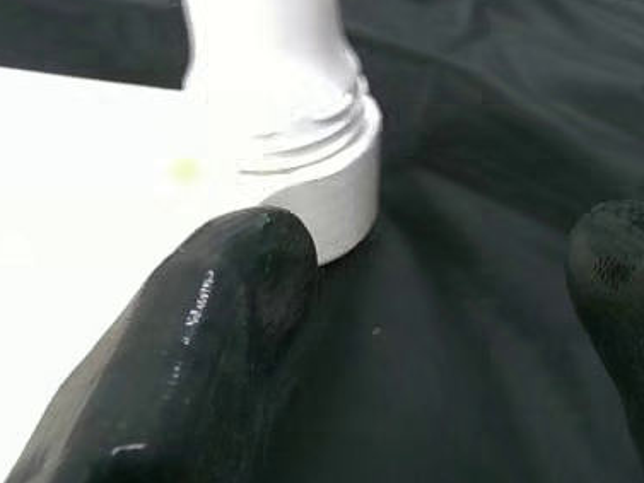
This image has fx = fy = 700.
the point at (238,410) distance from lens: 6.8 centimeters
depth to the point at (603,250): 8.7 centimeters
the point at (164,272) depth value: 7.8 centimeters
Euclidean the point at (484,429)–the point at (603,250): 7.9 centimeters
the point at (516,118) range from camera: 24.1 centimeters
